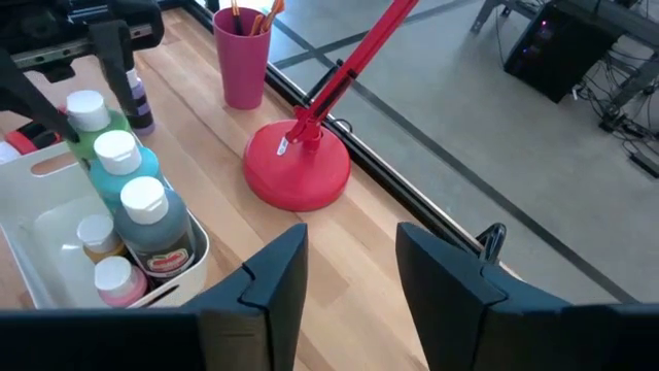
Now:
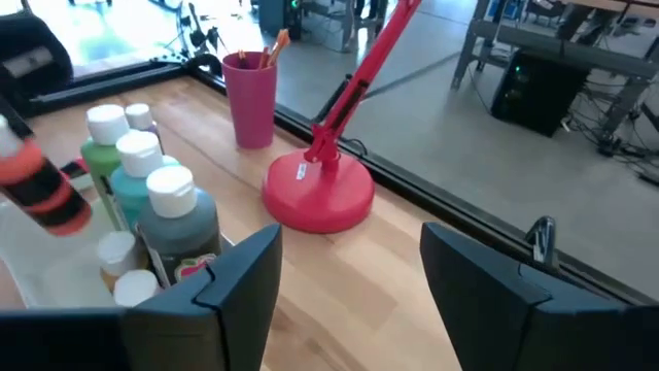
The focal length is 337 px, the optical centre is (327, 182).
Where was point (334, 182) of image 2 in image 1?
[312, 161]
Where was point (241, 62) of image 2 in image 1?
[234, 20]
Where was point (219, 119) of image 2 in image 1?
[210, 69]
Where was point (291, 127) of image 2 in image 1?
[283, 90]
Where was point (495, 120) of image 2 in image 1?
[507, 76]
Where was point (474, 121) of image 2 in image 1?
[484, 73]
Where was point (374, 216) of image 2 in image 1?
[344, 198]
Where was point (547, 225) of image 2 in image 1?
[498, 232]
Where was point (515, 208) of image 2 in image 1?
[501, 172]
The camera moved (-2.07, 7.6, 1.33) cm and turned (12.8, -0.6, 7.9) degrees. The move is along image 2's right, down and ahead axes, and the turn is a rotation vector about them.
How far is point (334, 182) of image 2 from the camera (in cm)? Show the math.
In image 1: (312, 161)
Lens distortion: small
Corrected for the turn = (312, 161) rotated by (-12.8, 0.6, -7.9) degrees = (318, 239)
Shift in y = 239 - 182 = 57 px
Pixels from centre = 239 - 182 = 57 px
Depth = (focal length × move down - pixels from centre × move ahead) / shift = (337 × 7.6 - 57 × 1.33) / 57 = (2561.2 - 75.81) / 57 = 2485.39 / 57 = 43.6 cm
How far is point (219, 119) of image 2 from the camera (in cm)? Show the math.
In image 1: (210, 69)
Lens distortion: small
Corrected for the turn = (210, 69) rotated by (-12.8, 0.6, -7.9) degrees = (210, 164)
Shift in y = 164 - 119 = 45 px
Pixels from centre = 164 - 182 = -18 px
Depth = (focal length × move down - pixels from centre × move ahead) / shift = (337 × 7.6 - (-18) × 1.33) / 45 = (2561.2 - (-23.94)) / 45 = 2585.14 / 45 = 57.4 cm
